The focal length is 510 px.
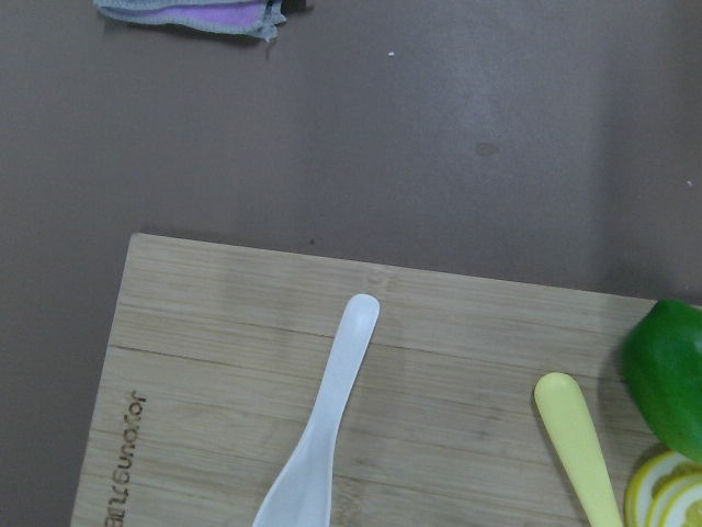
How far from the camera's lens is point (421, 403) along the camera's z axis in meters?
0.257

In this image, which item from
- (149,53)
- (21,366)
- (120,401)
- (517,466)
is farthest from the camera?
(149,53)

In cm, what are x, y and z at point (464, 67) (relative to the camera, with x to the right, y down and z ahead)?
(6.6, -11.5, 30.0)

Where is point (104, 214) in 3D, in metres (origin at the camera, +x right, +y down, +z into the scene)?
(-0.150, -0.029, 0.307)

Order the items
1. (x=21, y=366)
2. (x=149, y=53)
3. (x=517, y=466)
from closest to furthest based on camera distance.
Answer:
(x=517, y=466), (x=21, y=366), (x=149, y=53)

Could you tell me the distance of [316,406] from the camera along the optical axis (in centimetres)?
24.6

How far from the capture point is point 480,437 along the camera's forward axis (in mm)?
251

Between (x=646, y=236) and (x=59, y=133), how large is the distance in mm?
353

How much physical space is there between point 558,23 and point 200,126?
223 millimetres

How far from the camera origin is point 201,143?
30.9 centimetres

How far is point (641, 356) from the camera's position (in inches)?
8.57

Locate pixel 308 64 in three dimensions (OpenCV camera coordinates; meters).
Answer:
(-0.027, -0.121, 0.310)

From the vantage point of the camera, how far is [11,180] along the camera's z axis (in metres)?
0.317

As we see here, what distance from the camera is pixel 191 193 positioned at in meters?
0.304

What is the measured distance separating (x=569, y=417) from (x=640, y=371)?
4.1 cm

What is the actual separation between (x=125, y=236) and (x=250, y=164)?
0.086 m

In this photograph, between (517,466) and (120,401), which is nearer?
(517,466)

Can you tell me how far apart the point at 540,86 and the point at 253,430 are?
9.82 inches

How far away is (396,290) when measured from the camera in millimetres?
267

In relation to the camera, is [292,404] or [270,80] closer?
[292,404]

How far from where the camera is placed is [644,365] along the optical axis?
21.6cm

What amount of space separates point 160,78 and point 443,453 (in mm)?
276

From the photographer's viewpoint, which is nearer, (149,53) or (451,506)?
(451,506)
